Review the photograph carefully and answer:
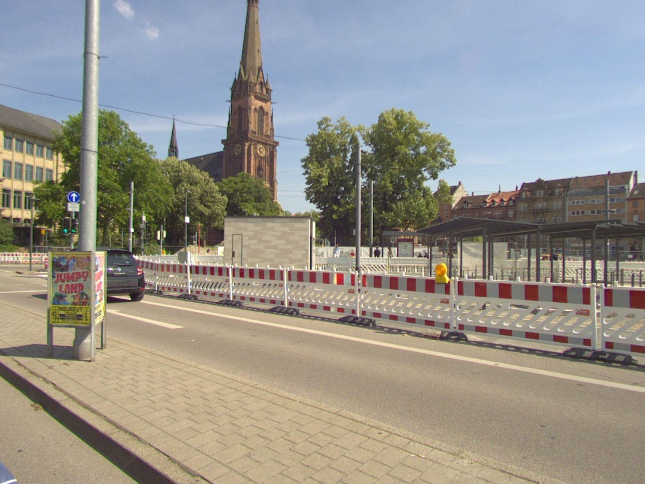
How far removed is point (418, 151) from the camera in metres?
56.3

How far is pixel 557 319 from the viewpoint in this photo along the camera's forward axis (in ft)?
31.5

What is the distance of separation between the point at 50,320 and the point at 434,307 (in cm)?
882

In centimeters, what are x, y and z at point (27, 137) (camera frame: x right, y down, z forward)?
(-4774, -1644, 6611)

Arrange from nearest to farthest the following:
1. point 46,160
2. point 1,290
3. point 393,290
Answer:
point 393,290 < point 1,290 < point 46,160

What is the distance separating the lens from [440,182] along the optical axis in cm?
5875

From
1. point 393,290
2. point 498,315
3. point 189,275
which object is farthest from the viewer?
point 189,275

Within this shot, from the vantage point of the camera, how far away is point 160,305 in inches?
456

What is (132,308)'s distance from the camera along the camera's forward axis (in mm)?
10512

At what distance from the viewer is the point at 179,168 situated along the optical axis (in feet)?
218

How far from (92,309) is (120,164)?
2076 inches

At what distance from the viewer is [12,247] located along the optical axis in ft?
171

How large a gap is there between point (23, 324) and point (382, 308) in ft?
26.0

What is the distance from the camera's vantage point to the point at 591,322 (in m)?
10.8

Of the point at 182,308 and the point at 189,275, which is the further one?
the point at 189,275

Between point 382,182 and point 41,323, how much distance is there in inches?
1899

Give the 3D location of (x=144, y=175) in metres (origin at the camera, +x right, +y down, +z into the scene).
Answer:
(-25.47, -9.26, 59.11)

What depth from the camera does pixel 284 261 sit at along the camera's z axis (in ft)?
57.8

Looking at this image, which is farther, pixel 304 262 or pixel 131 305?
pixel 304 262

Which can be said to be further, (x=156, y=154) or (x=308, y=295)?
(x=156, y=154)

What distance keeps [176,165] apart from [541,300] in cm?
7010

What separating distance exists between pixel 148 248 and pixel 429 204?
42.6 m

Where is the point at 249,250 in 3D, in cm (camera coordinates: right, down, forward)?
(-312, 33, 1777)
